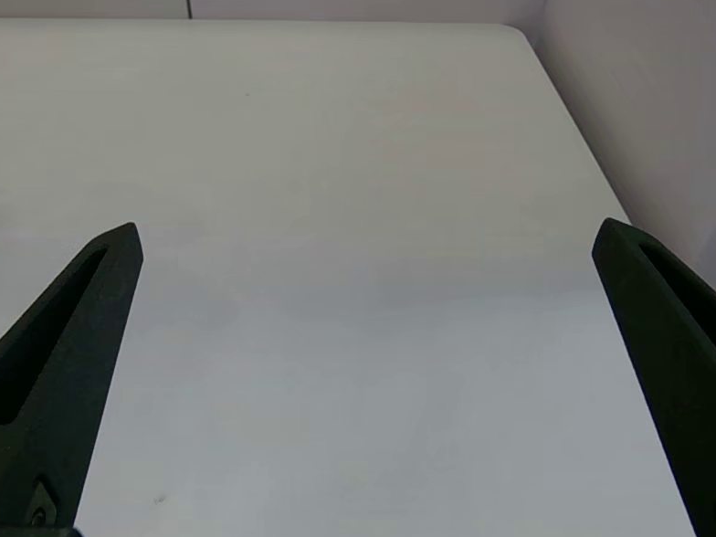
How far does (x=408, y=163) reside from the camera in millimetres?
480

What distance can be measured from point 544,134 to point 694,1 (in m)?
0.146

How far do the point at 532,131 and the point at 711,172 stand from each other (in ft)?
0.544

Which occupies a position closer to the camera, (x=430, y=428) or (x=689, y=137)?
(x=430, y=428)

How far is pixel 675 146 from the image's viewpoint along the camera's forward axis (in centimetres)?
42.9

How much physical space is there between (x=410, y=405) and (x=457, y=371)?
0.037 metres

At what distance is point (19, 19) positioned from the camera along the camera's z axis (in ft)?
2.129

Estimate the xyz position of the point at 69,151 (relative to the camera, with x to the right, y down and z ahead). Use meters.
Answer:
(-0.236, -0.096, 0.465)

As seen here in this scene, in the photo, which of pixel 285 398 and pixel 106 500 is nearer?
pixel 106 500

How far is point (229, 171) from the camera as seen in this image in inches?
17.96

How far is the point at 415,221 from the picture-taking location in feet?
1.392

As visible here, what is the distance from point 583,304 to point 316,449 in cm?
19.3

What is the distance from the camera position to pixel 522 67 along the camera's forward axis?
625 mm

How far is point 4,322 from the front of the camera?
0.329 metres

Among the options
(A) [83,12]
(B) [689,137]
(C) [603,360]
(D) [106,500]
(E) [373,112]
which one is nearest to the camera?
(D) [106,500]

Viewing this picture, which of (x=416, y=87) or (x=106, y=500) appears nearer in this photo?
(x=106, y=500)

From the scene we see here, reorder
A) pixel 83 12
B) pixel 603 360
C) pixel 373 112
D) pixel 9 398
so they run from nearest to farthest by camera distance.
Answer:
pixel 9 398 < pixel 603 360 < pixel 373 112 < pixel 83 12

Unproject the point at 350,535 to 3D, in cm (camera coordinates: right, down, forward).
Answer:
(-0.4, 11.7, 25.7)

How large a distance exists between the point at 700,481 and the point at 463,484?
0.665 feet

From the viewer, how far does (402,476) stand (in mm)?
280

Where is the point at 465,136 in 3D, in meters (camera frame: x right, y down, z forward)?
(0.091, -0.113, 0.516)

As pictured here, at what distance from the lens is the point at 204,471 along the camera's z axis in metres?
0.272

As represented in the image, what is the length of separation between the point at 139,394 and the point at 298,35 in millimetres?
478
